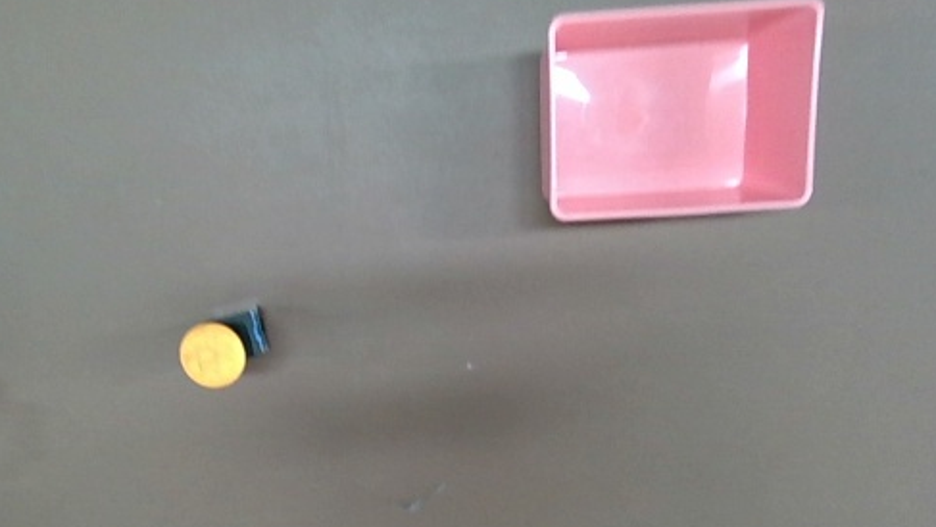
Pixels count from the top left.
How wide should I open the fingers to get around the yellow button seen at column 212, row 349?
~1.5 inches
